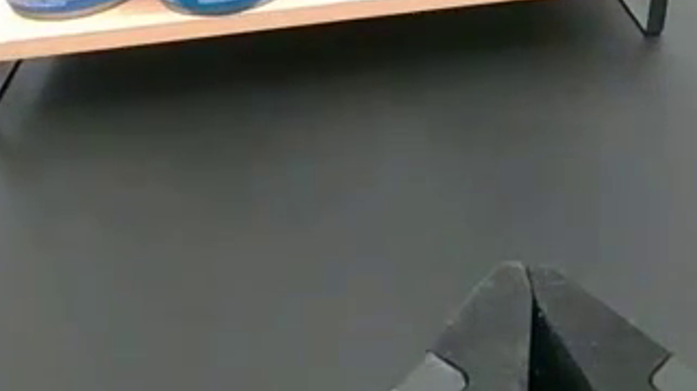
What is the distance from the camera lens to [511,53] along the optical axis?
0.414 metres

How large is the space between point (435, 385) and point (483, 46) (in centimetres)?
37.8

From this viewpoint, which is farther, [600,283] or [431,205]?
[431,205]

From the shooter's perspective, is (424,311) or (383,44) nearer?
(424,311)

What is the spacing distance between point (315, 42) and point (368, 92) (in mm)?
68

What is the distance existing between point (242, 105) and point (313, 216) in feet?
0.343

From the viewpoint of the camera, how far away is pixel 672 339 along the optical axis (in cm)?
25.7

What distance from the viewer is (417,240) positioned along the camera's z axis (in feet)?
1.038

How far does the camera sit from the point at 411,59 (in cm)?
42.2

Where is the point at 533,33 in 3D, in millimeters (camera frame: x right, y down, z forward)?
(115, -101, 426)

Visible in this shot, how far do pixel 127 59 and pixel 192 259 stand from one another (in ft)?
0.620

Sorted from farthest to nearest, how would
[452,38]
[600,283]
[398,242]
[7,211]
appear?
[452,38], [7,211], [398,242], [600,283]

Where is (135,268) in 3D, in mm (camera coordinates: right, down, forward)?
(-91, 32, 331)

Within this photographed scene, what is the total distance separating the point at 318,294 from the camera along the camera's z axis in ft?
0.993

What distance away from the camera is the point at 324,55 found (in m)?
0.439

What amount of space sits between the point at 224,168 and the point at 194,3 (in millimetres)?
90

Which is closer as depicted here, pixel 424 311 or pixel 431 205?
pixel 424 311

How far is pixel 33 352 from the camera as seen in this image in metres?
0.304

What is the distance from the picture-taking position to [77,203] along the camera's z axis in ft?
1.208

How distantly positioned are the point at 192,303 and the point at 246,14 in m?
0.163

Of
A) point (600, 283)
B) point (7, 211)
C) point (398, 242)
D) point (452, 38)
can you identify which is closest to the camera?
point (600, 283)

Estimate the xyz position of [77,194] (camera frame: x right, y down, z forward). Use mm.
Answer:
(-131, -1, 374)

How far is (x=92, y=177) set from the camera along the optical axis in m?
0.383
